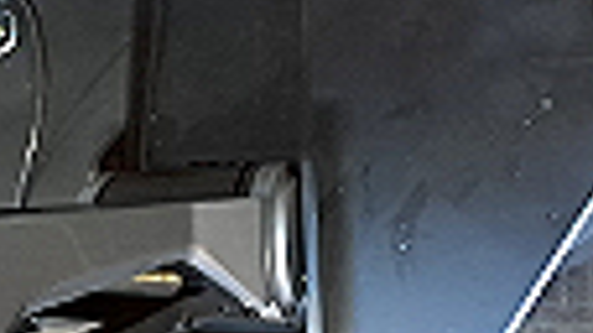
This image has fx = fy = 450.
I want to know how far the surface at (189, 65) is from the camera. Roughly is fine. 49 centimetres.
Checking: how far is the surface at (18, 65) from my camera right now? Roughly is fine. 50 centimetres.
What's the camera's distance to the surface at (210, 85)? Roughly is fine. 48 centimetres.
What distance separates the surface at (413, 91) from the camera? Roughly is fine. 40 centimetres.
